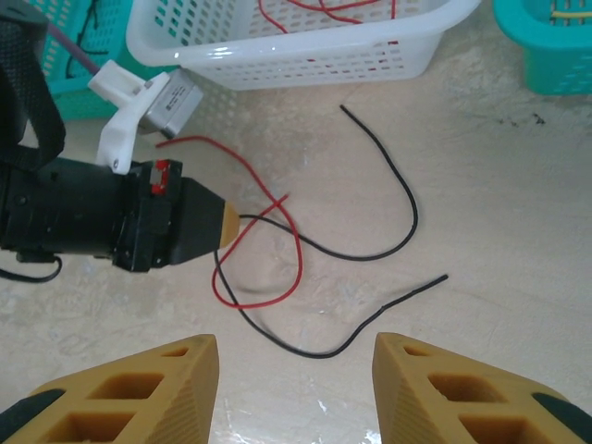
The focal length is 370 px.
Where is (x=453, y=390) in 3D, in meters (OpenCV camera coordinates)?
(0.033, 0.035, 0.073)

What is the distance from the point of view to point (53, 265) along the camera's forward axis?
15.97 inches

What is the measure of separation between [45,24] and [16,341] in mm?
381

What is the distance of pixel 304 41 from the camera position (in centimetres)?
23.1

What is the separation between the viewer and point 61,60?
0.477 m

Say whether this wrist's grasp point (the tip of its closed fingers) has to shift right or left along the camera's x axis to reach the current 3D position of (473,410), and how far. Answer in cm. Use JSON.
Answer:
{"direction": "right", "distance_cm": 2.9}

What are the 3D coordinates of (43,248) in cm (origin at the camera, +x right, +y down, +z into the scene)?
(-13.4, 1.5, 19.3)

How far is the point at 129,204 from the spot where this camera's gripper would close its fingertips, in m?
0.158

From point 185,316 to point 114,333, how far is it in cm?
8.3

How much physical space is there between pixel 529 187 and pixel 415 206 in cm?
8.0

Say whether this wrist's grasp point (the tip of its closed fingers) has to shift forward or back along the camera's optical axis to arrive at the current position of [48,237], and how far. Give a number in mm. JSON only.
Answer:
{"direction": "forward", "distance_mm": 96}

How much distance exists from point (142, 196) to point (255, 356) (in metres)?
0.168

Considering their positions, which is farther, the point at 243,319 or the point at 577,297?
the point at 243,319

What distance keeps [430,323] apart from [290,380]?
116 millimetres

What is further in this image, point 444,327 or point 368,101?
point 368,101

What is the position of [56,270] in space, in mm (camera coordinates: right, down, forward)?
(-249, 53, 380)

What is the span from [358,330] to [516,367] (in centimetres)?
10.6

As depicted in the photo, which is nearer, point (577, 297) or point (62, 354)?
point (577, 297)

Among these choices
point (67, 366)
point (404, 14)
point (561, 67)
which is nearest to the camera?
point (561, 67)

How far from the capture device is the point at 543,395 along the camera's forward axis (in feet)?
0.207

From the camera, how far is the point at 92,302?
0.373 metres

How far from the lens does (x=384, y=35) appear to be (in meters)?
0.213

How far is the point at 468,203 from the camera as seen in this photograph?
0.894 ft

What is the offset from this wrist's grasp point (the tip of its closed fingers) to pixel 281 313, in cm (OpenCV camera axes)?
(-1.1, 4.3, 20.8)

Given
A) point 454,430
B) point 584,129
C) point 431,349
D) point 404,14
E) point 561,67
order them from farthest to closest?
point 404,14 > point 584,129 > point 561,67 > point 431,349 > point 454,430

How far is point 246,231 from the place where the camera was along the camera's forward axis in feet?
1.086

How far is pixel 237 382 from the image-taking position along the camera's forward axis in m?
0.300
